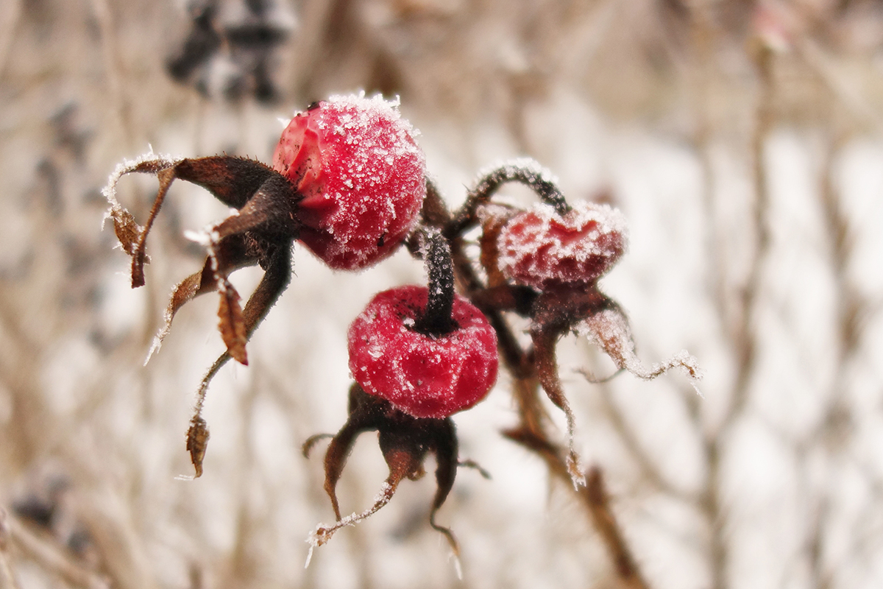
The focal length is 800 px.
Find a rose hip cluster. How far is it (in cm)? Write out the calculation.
Pixel: (405, 325)
Opposite edges: (114, 175), (692, 378)
Size in the image = √((692 − 114)² + (378 − 175)²) = 613 px
Actual size ≈ 6.8 cm
Distance from the camera = focal length × actual size / size in the image = 800 × 6.8 / 613 = 8.9 cm
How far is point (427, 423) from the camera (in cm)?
9.4
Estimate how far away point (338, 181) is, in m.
0.085
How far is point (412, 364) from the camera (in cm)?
8.9
